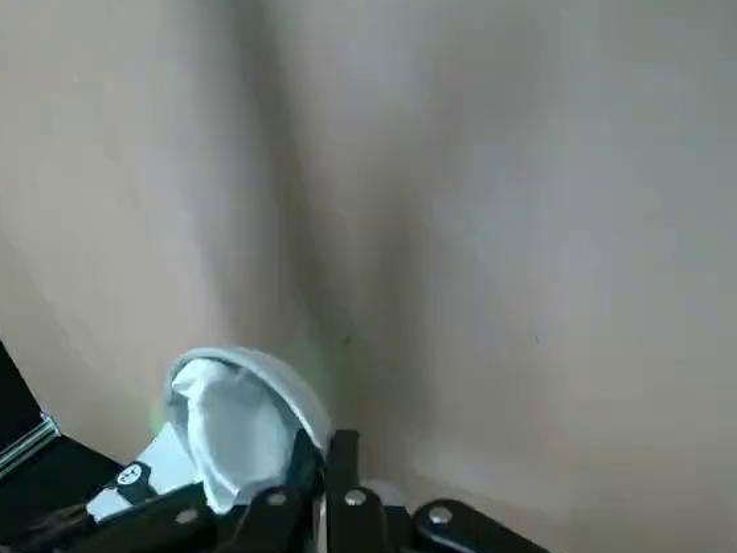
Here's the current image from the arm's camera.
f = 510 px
Q: The surface at (x=377, y=430) and the surface at (x=418, y=306): which is further from the camera? Answer in JSON.
A: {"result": "surface at (x=377, y=430)"}
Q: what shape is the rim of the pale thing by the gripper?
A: rounded, like an oval
Q: From the camera's point of view, is the spot @ (x=232, y=433) or the surface at (x=396, y=259) farther away? Answer in JSON.
A: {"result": "surface at (x=396, y=259)"}
Q: With the surface at (x=586, y=398) as zero, what's the depth of the surface at (x=72, y=446) in mm? Answer in JSON.
A: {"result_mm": 791}
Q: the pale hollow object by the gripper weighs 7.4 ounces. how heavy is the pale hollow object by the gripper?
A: 7.4 ounces
Q: distance from camera to the surface at (x=262, y=478) in mm? Answer in JSON.
A: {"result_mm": 163}
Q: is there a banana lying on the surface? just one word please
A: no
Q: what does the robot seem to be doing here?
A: gripping a pale, hollow object
